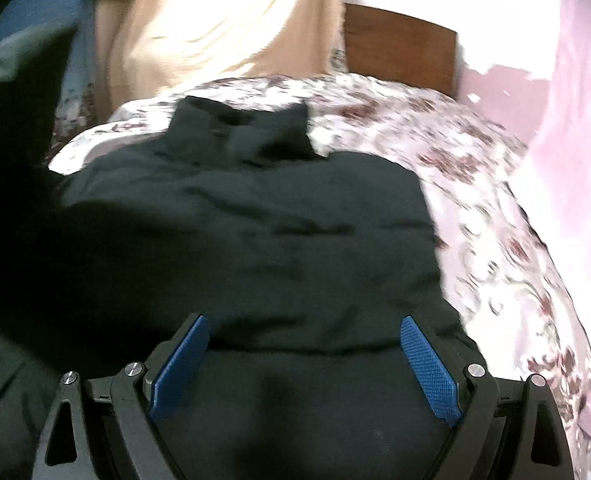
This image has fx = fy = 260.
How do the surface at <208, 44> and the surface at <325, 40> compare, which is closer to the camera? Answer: The surface at <208, 44>
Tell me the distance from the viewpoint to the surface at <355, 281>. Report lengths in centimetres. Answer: 20.3 centimetres
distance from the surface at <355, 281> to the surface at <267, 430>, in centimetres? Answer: 13.3 centimetres
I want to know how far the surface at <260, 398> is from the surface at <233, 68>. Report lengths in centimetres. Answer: 111.9 centimetres
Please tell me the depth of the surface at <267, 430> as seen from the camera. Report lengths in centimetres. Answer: 11.3 centimetres
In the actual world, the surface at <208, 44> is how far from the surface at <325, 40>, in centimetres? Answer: 66.3 centimetres
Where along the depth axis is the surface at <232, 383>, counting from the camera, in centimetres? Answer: 13.6 centimetres
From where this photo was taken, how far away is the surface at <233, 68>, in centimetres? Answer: 86.5 centimetres
